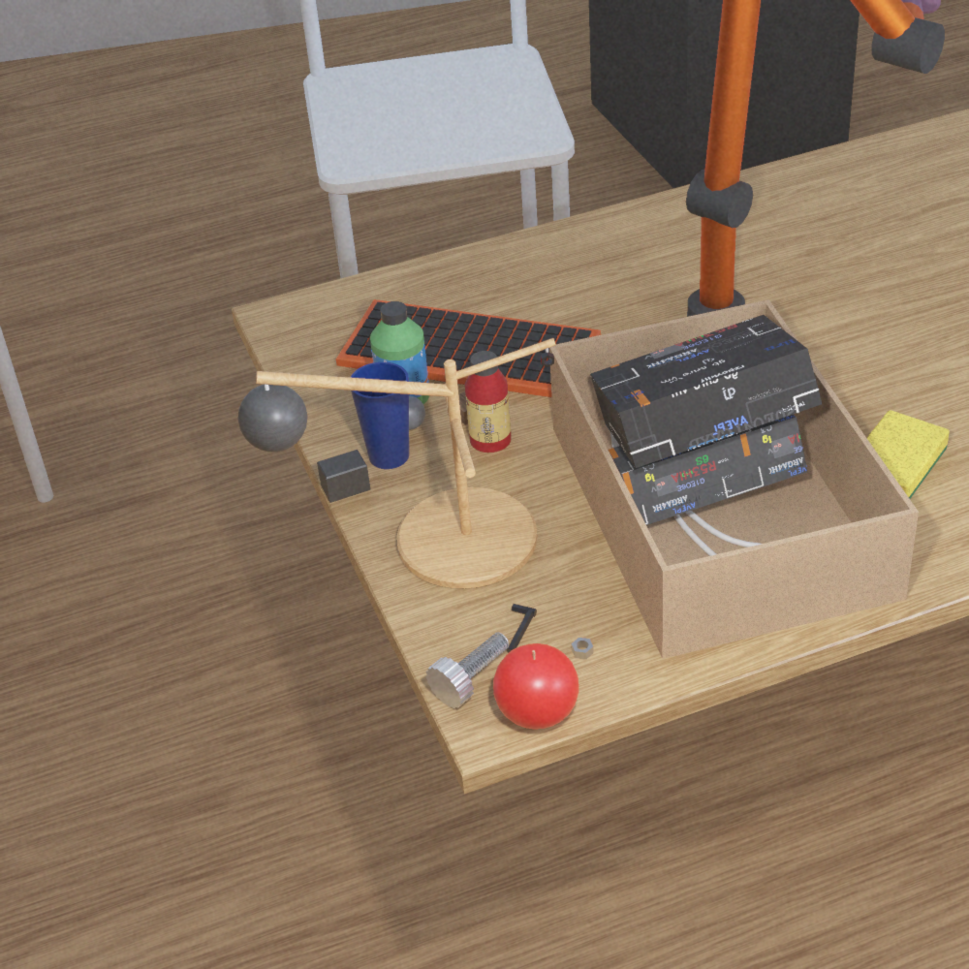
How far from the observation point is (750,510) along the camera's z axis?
1.793 m

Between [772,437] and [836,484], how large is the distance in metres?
0.109

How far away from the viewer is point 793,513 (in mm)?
1786

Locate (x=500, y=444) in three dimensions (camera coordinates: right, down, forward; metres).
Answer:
(0.018, -0.046, 1.896)

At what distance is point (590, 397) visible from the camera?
1.900 meters

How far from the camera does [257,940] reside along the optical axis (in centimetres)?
220.0

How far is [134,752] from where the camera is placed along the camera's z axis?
96.88 inches

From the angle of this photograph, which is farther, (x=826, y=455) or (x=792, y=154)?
(x=792, y=154)

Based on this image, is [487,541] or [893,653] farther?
[893,653]

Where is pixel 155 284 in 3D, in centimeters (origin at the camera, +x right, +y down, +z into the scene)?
(-67.5, -41.1, 340.7)

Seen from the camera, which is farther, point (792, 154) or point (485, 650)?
point (792, 154)

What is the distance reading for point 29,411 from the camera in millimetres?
3109

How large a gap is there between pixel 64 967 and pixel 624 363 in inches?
44.10

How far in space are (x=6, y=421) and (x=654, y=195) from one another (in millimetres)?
1407

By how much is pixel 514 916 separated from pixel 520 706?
0.755 metres

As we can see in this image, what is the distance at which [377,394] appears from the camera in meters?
1.881

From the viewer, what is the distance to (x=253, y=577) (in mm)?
2729

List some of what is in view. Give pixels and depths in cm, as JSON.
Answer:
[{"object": "hex key", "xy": [523, 624], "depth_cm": 168.0}, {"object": "nut", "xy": [582, 652], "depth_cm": 164.3}]
